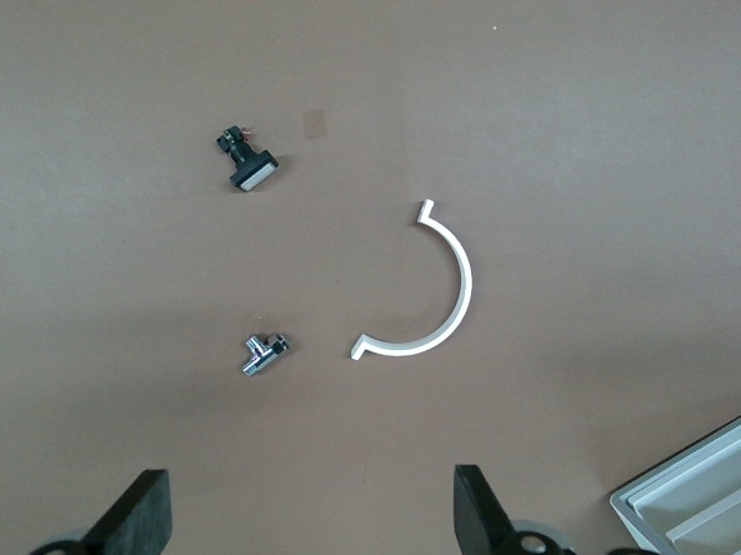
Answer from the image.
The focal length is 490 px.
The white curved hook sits 385 millimetres from the gripper's fingertips.
